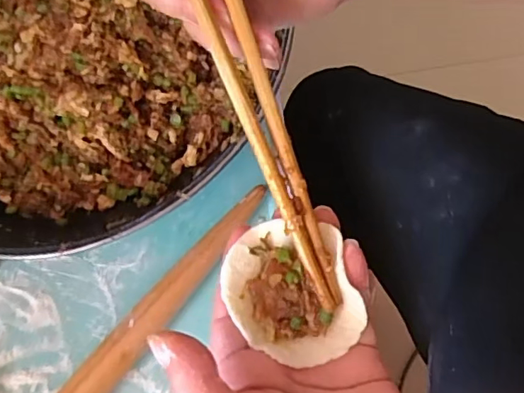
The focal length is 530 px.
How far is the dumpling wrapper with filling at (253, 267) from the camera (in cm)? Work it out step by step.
Edges: (280, 219), (281, 364)
True size ≈ 6.1 cm
Apparent size = √((281 - 280)² + (364 - 219)²) = 145 px
Depth = focal length × true size / apparent size = 530 × 6.1 / 145 = 22.3 cm
